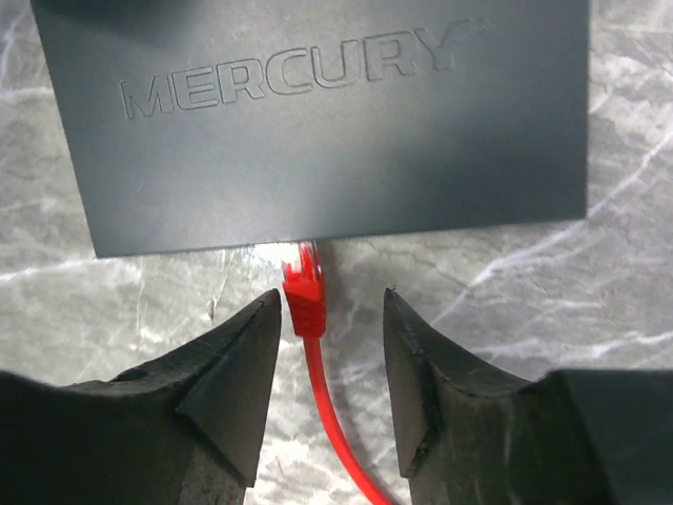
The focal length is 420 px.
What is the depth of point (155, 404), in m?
0.055
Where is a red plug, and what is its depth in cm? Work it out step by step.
Location: (304, 295)
Edges: (284, 292), (324, 289)
Span in the image = √((324 - 284)² + (292 - 289)²) = 40 px
True span ≈ 1.4 cm
Distance = focal length · true span / span in the image = 420 · 1.4 / 40 = 14.7 cm
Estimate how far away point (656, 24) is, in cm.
12.1
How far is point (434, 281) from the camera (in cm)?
15.1
